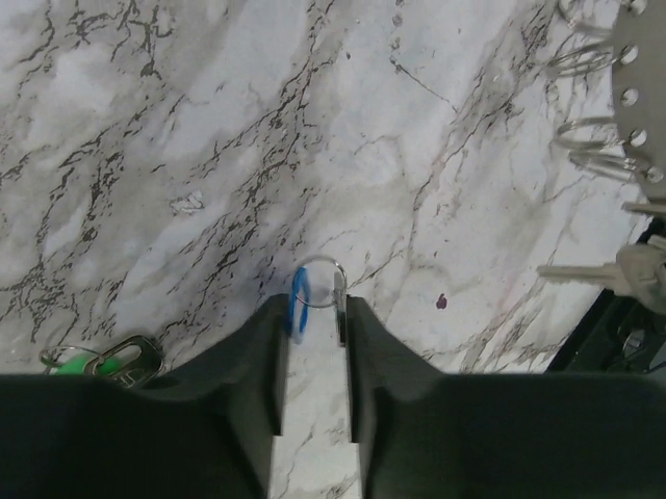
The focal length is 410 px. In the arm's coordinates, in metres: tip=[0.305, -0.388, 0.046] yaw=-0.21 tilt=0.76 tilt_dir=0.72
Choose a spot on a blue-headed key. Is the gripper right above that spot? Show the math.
Blue-headed key: pixel (300, 301)
Where the gripper would land: (291, 285)
Error right in the picture ≈ 0.004 m
Error up in the picture ≈ -0.009 m
Picture right, in the arm's axes = (cos(yaw), sin(yaw)) = (cos(-0.21), sin(-0.21)) = (0.978, -0.208)
Picture up, in the arm's axes = (-sin(yaw), cos(yaw)) = (0.208, 0.978)
Move = error right · picture right + error up · picture up = 0.004 · (0.978, -0.208) + (-0.009) · (0.208, 0.978) = (0.002, -0.010) m
Goal = tip + move = (0.305, -0.388) + (0.002, -0.010) = (0.307, -0.398) m
Distance to move = √(0.002² + (-0.010)²) = 0.010 m
Lined up (within 0.02 m)? 0.010 < 0.02, so yes
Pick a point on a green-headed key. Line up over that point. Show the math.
Green-headed key: pixel (78, 363)
Where the gripper would land: (291, 285)
Error right in the picture ≈ -0.079 m
Error up in the picture ≈ -0.014 m
Picture right, in the arm's axes = (cos(yaw), sin(yaw)) = (cos(-0.21), sin(-0.21)) = (0.978, -0.208)
Picture up, in the arm's axes = (-sin(yaw), cos(yaw)) = (0.208, 0.978)
Move = error right · picture right + error up · picture up = -0.079 · (0.978, -0.208) + (-0.014) · (0.208, 0.978) = (-0.080, 0.003) m
Goal = tip + move = (0.305, -0.388) + (-0.080, 0.003) = (0.225, -0.385) m
Distance to move = √((-0.080)² + 0.003²) = 0.080 m
Lined up before moving (within 0.02 m)? 0.080 ≥ 0.02, so no
